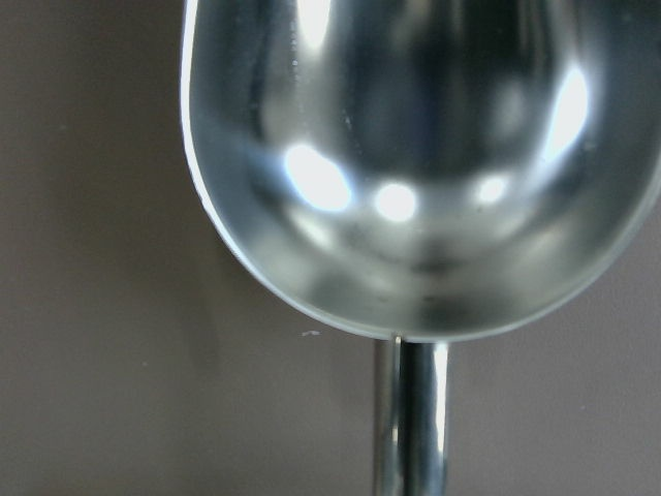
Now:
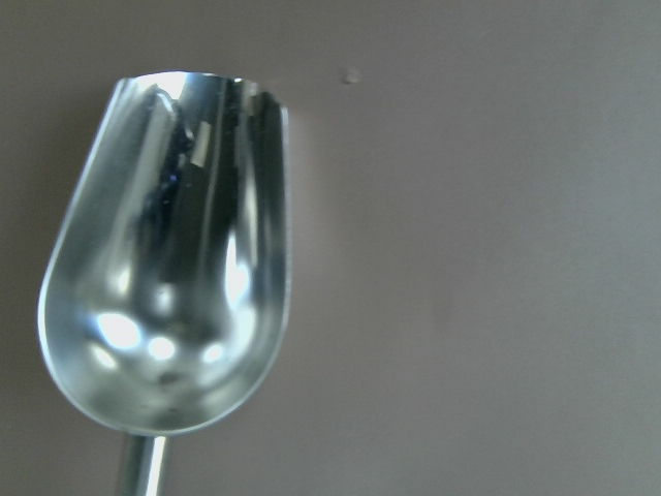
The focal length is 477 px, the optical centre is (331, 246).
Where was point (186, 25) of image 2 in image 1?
out of view
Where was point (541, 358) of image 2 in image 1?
out of view
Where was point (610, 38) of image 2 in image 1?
out of view
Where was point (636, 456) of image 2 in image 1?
out of view
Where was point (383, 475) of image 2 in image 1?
out of view
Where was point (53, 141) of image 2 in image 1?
out of view
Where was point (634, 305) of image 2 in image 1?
out of view
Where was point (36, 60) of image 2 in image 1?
out of view
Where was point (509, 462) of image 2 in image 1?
out of view
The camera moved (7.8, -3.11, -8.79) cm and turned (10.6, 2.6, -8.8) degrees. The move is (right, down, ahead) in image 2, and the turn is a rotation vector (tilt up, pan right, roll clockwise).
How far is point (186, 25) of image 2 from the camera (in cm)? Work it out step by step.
Same point in image 1: out of view, so can't triangulate
Depth ≈ 21.1 cm
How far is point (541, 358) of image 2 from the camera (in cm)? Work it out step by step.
Same point in image 1: out of view, so can't triangulate
Depth ≈ 22.8 cm
